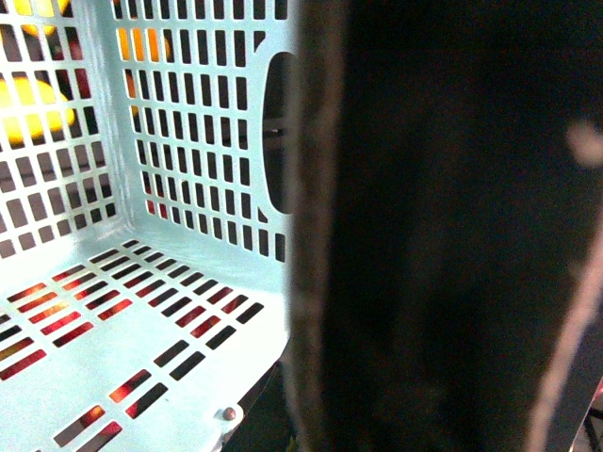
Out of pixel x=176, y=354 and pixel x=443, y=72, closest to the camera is pixel x=443, y=72.
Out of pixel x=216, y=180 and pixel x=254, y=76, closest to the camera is pixel x=254, y=76.
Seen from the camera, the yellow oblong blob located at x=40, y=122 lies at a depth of 257 mm.
